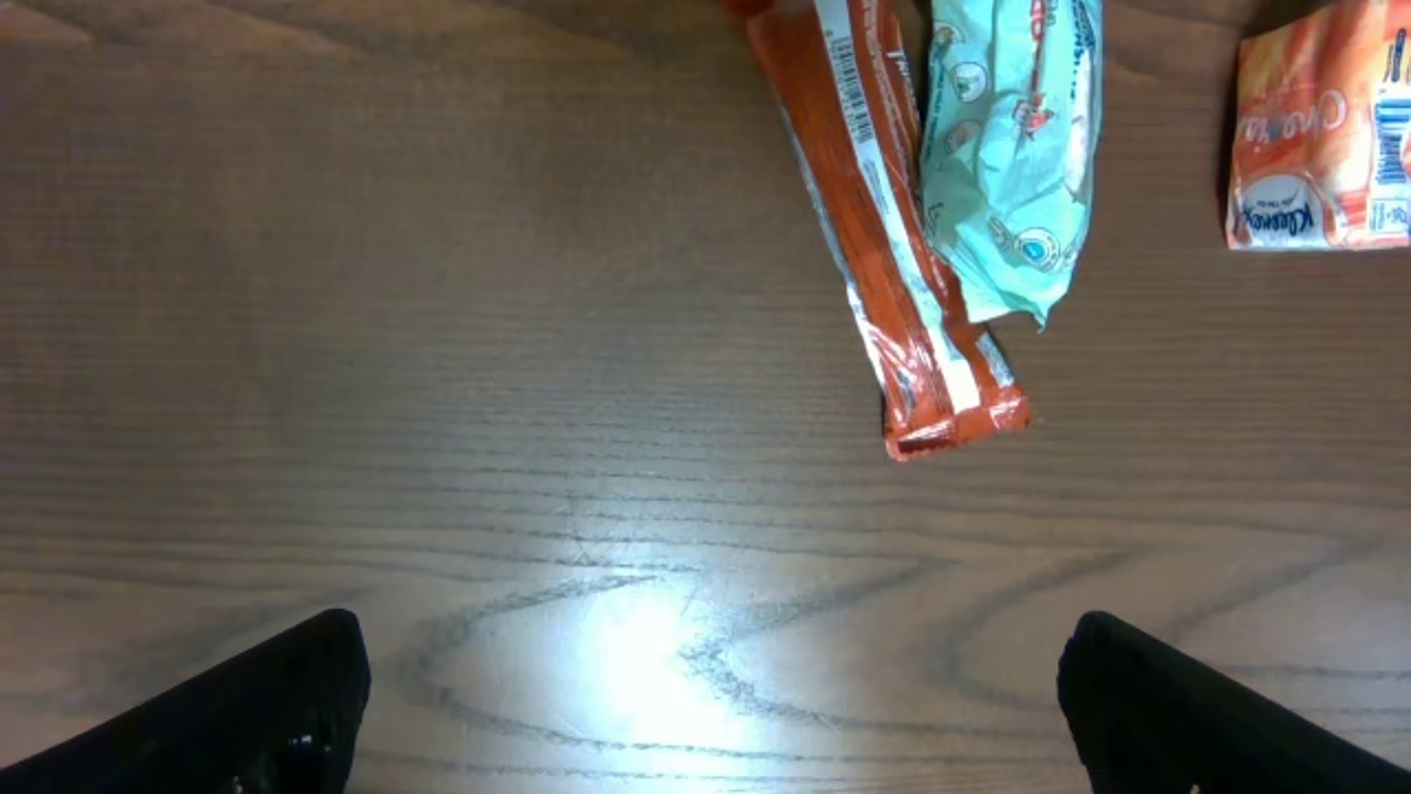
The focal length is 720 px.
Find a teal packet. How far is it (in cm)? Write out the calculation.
Location: (1017, 47)
Endpoints: (922, 153), (1091, 164)
Apparent size = sqrt((1091 - 922)**2 + (164 - 153)**2) = 169 px
Real size ~ 5.1 cm
Distance = focal length * real size / apparent size = 720 * 5.1 / 169 = 21.7 cm
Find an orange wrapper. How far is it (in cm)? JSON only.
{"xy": [1319, 188], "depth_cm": 23.3}
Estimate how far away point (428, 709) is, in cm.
27.0
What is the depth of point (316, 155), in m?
0.23
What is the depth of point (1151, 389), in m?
0.28
